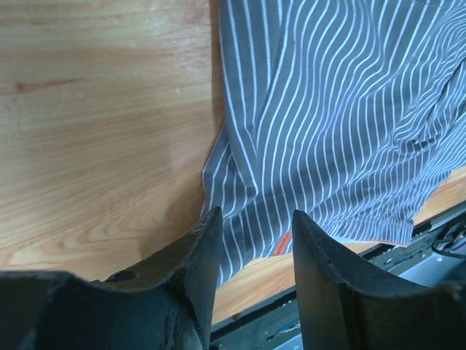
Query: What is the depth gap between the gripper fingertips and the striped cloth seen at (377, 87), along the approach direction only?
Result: Roughly 8.7 cm
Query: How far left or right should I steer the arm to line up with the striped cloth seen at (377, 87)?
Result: Right by 7.5 cm
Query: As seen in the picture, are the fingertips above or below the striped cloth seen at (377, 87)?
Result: Below
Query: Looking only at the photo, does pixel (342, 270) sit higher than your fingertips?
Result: No
